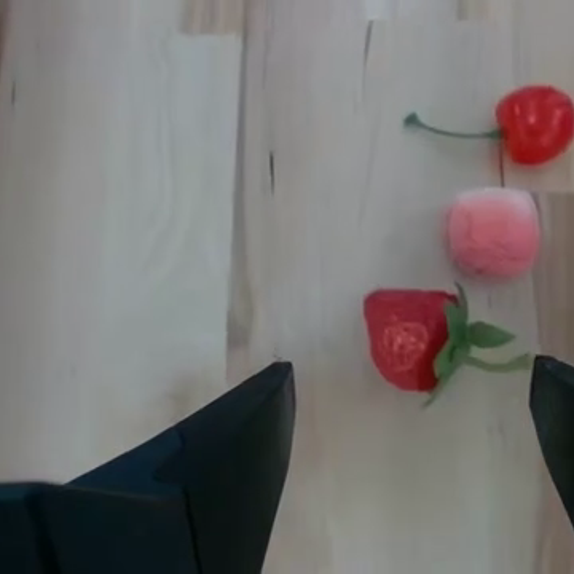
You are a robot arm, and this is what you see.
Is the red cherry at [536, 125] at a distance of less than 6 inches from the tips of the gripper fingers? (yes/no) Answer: Yes.
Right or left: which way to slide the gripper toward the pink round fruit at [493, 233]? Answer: Right.
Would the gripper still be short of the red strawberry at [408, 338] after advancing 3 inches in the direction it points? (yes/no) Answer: No.
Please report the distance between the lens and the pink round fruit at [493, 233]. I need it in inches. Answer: 6 inches.
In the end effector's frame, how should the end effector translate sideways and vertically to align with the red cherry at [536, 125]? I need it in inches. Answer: Right 2 inches, up 2 inches.
